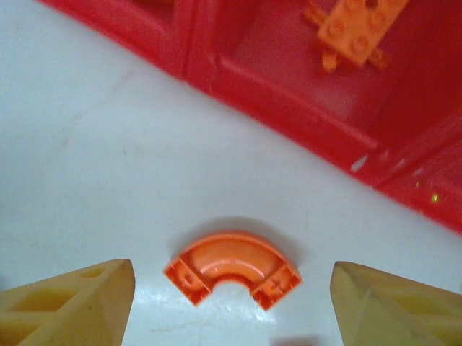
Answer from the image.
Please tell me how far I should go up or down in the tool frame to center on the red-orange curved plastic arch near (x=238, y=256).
You'd move 58 millimeters down.
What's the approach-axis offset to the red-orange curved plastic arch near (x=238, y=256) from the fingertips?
It's 71 millimeters.
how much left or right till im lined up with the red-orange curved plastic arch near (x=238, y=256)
4 millimeters to the right, approximately.
